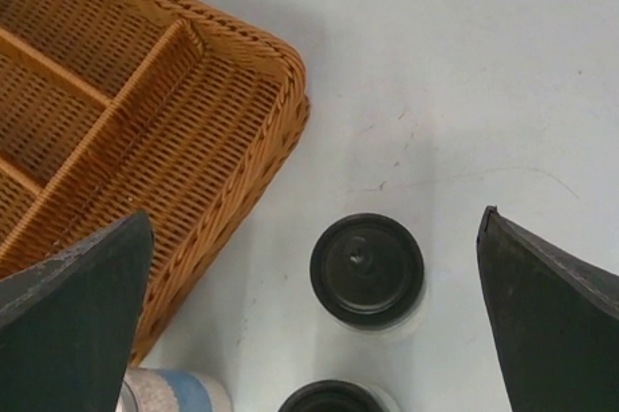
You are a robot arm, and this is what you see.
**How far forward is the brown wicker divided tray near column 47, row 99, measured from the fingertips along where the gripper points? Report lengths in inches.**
11.4 in.

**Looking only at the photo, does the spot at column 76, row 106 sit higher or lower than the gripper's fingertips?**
The spot at column 76, row 106 is higher in the photo.

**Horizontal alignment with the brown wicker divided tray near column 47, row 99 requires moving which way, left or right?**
I'm going with left.

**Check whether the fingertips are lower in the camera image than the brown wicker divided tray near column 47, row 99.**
Yes.

